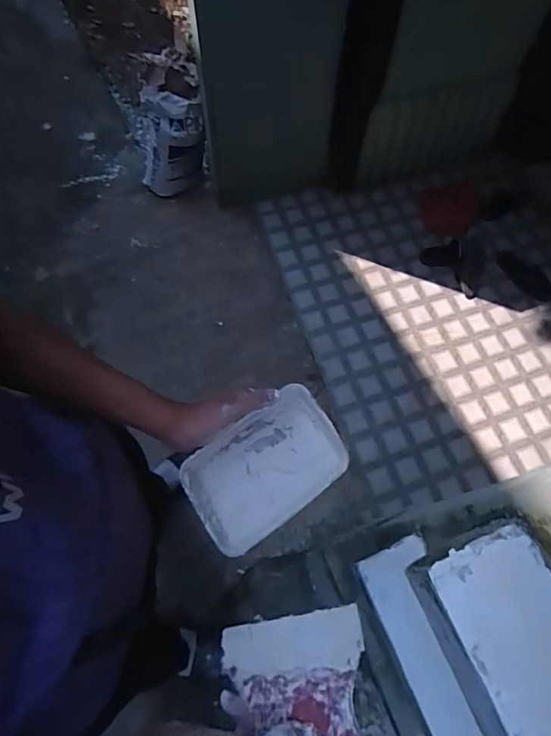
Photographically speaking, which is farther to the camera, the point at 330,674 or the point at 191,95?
the point at 191,95

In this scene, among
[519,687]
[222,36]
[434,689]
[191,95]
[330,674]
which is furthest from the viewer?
[191,95]

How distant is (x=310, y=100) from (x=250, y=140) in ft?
1.008

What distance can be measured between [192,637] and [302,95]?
1.727 metres

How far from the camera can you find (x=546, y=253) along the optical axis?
5.925ft

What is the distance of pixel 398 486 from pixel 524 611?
3.837 ft

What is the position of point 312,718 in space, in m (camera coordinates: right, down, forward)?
(0.033, 0.282, 0.418)

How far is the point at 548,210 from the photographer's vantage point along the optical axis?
1812 mm

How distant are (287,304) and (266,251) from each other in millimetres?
258

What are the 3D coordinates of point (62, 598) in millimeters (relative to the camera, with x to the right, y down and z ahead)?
(-176, 187, 422)

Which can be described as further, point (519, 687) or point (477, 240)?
point (477, 240)

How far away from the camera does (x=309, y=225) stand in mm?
1866

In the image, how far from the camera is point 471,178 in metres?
1.932

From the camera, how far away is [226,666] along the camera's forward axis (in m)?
0.443

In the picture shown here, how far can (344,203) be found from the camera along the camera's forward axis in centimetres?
205.4

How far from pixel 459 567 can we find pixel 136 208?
72.90 inches

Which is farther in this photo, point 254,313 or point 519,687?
point 254,313

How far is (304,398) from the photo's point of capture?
0.546 metres

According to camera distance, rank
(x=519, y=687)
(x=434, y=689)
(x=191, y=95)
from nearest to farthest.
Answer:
(x=519, y=687) < (x=434, y=689) < (x=191, y=95)

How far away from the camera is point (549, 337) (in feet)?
5.595

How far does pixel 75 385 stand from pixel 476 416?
1.442m

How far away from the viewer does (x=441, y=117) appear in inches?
66.19

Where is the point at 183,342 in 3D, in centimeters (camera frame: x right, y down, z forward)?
(-33.3, -11.2, 170.4)
